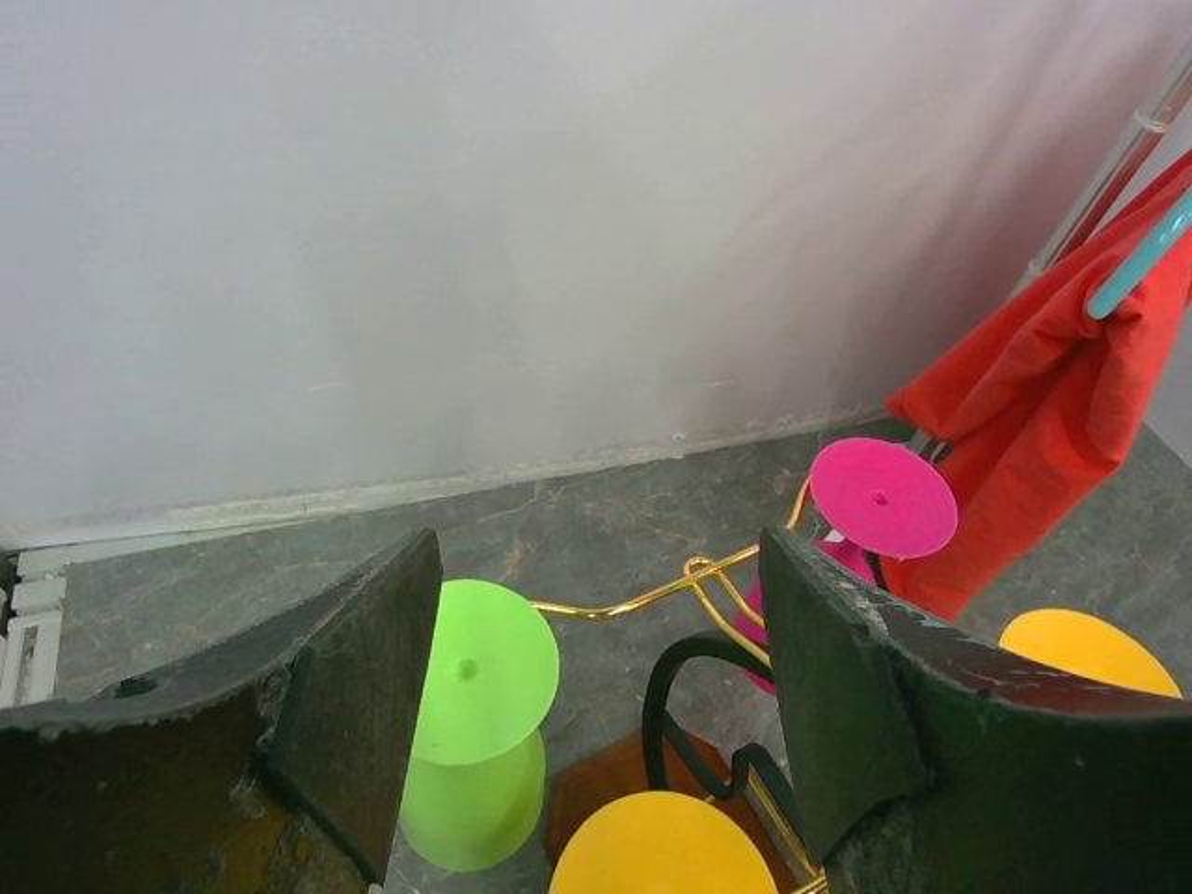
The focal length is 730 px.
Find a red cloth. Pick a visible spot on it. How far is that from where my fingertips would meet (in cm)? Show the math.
Where the fingertips would meet: pixel (595, 539), depth ≈ 14.9 cm
Red cloth: pixel (1036, 401), depth ≈ 47.1 cm
Ahead = object depth - fingertip depth = 47.1 - 14.9 = 32.2 cm
Right of the fingertips ≈ 28.3 cm
Down from the fingertips ≈ -4.8 cm
Straight-line distance = sqrt(ahead^2 + right^2 + down^2) = sqrt(32.2^2 + 28.3^2 + (-4.8)^2) = 43.1 cm
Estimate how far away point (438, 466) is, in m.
0.632
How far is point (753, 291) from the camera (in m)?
0.584
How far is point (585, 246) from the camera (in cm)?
50.1
